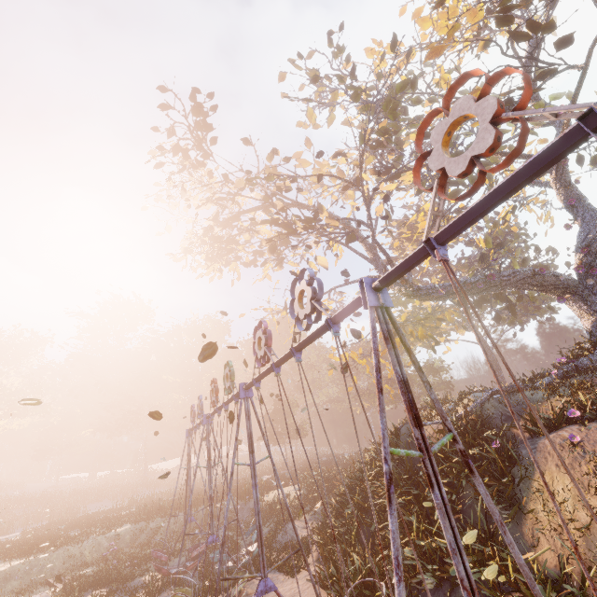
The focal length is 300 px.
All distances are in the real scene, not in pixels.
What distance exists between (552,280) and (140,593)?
76.1 feet

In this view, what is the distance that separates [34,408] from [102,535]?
4830 centimetres

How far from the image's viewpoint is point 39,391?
52.4 metres

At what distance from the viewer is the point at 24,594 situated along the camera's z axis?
14.1 metres

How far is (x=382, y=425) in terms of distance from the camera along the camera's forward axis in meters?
3.05

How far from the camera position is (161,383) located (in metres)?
61.0

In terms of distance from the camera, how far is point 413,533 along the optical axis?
32.0ft

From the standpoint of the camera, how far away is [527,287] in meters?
14.8

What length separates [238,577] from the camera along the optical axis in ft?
21.9

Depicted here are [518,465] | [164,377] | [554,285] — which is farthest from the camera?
[164,377]

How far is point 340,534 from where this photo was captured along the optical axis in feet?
38.8

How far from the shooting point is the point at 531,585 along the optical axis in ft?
9.71

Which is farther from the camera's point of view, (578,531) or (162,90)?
(162,90)

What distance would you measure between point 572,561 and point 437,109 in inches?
403

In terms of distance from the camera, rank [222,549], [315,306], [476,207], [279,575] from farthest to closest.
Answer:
[279,575] > [222,549] > [315,306] > [476,207]

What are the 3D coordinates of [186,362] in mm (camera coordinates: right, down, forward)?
(-26501, 15065, 70375)

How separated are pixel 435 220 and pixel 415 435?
18.0m

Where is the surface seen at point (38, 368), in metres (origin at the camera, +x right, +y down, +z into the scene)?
(-50.18, 13.60, 57.66)

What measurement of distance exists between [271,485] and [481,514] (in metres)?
20.9

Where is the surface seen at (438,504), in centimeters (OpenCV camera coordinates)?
(137, 201, 292)

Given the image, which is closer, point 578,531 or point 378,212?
point 578,531

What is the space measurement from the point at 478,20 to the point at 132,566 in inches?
1411
